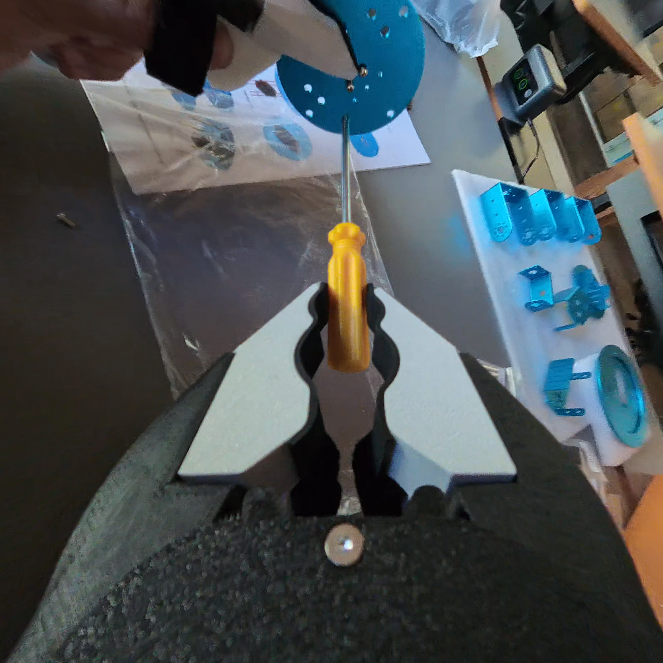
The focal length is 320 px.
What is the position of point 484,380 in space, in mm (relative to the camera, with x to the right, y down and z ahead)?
(41, 13, 83)

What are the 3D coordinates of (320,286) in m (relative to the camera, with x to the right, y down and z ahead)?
(-0.004, -0.019, 0.128)

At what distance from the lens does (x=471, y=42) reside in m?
0.41

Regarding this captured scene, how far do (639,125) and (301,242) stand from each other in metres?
1.21

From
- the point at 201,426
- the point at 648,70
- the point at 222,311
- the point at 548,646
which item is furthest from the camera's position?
the point at 648,70

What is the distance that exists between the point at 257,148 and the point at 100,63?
98 millimetres

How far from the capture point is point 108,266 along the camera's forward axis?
178 millimetres

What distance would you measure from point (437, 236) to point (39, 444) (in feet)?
1.04

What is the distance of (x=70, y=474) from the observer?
152 mm

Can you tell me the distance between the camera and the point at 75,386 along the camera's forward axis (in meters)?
0.16

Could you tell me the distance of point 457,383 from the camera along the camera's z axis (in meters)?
0.08

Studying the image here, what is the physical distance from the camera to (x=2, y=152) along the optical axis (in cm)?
16.9

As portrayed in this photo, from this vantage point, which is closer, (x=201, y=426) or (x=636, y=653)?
(x=636, y=653)

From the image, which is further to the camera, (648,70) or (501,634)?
(648,70)

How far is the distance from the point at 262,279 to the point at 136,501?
0.550ft

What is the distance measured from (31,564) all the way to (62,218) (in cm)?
15.6

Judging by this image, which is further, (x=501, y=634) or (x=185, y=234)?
(x=185, y=234)

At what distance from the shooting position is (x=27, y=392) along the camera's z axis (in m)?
0.15

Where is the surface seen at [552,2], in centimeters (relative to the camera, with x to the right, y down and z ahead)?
(79.2, -117.8, 105.8)

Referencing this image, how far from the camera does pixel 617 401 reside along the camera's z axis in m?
0.36

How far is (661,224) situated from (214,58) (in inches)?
50.95

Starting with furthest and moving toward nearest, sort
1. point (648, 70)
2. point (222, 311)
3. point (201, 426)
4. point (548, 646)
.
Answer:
point (648, 70), point (222, 311), point (201, 426), point (548, 646)

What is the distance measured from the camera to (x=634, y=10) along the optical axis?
1.43m
